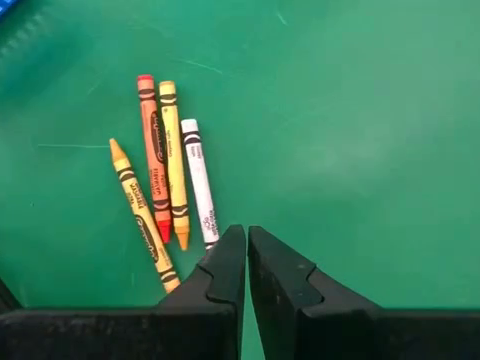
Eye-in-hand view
If the camera pans left, does the yellow crayon at pixel x=166, y=86 leave the frame later or earlier than whatever is at the centre right now? Answer: Later.
Should the camera pan right to bring the yellow crayon at pixel x=166, y=86 to the centre of the shot? Answer: No.
